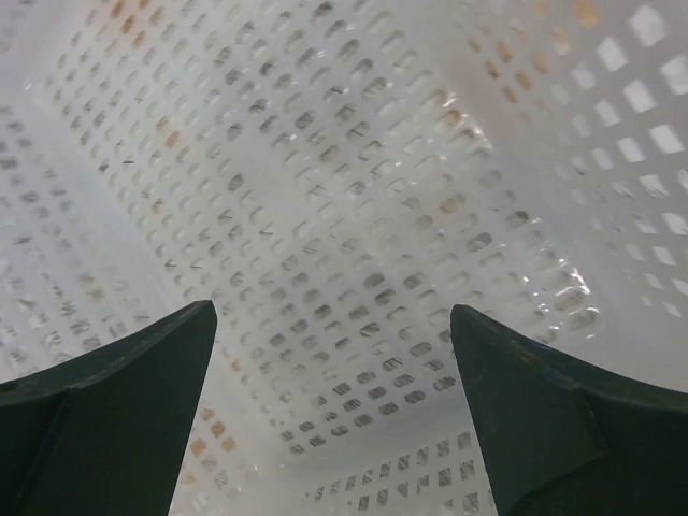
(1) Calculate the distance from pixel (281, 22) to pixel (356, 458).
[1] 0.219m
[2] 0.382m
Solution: 1
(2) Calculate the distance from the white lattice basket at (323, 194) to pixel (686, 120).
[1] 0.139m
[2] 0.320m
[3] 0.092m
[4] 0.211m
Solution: 1
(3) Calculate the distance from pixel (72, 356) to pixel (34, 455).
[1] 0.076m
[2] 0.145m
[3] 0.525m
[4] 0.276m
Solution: 4
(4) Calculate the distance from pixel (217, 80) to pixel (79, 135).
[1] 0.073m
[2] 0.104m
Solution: 2
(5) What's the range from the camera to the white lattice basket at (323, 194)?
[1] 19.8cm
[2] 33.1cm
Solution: 1
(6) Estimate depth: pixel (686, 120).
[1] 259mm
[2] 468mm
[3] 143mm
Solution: 3
